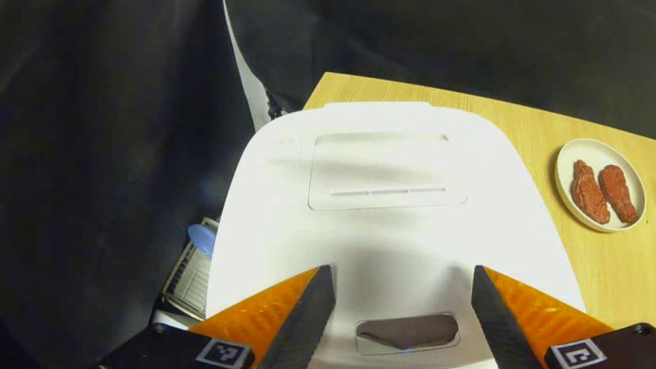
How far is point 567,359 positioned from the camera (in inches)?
2.28

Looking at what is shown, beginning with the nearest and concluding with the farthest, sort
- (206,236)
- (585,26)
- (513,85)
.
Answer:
(585,26)
(513,85)
(206,236)

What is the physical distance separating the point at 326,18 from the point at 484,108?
1.340 feet

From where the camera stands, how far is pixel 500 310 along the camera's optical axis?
4.32 inches

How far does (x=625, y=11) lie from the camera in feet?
0.78

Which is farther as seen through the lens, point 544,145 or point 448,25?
point 448,25

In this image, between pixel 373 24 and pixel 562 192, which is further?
pixel 373 24

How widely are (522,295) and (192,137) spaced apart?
0.80 metres

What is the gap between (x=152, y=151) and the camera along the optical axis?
606 millimetres

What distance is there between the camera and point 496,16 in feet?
1.29

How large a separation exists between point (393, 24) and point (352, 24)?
3.83 inches

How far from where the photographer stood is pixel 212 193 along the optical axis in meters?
0.93

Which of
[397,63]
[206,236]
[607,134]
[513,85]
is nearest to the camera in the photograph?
[607,134]

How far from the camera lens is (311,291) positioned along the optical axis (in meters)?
0.15

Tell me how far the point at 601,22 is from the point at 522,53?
0.18 m

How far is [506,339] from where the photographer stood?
95 millimetres

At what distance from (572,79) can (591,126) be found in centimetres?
12.0

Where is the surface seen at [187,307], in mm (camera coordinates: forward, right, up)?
(783, -448, -424)

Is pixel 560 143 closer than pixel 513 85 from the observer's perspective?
Yes

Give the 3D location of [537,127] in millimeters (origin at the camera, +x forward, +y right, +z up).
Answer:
(415, 352, 105)

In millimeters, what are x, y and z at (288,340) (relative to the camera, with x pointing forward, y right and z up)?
(107, -20, -71)

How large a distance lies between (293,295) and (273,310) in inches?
0.67

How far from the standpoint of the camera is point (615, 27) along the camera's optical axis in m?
0.27
